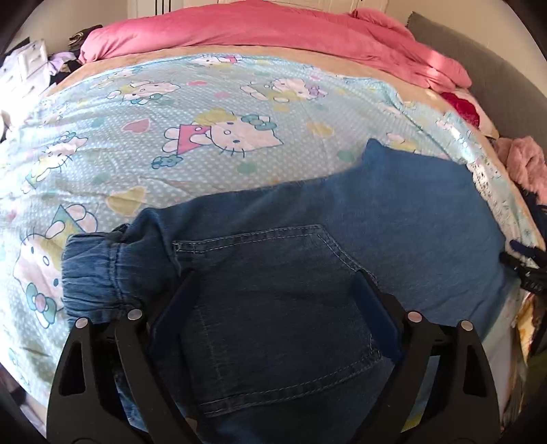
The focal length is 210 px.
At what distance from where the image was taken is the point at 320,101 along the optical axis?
26.8cm

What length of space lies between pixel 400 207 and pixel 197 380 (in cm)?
19.4

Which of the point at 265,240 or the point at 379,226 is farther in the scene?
the point at 379,226

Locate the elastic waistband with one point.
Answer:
[92,273]

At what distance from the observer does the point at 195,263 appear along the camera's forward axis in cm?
10.7

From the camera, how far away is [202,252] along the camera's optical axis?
0.11 meters

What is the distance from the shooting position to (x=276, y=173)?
177 mm

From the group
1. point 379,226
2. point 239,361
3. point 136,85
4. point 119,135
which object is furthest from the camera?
point 136,85

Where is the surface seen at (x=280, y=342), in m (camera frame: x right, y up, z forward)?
(0.004, -0.064, 0.095)

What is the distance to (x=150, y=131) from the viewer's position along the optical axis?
188mm

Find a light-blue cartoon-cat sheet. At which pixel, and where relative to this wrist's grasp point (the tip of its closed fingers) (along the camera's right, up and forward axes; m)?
(191, 102), offset (-0.104, 0.183, 0.096)

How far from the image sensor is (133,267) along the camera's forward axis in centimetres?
8.8

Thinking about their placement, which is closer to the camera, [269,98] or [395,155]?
[395,155]

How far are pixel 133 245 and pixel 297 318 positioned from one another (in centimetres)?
9.6

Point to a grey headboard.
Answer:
(495,85)

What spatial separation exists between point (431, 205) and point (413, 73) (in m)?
0.93

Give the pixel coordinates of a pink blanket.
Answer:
(273, 30)

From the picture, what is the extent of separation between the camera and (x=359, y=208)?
15.0 centimetres

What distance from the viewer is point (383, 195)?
0.534 ft

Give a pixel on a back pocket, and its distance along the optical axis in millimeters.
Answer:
(273, 273), 115 millimeters

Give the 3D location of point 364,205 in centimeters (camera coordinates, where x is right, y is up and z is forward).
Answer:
(7.1, 1.0, 15.2)

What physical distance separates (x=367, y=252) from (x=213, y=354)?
11.3cm
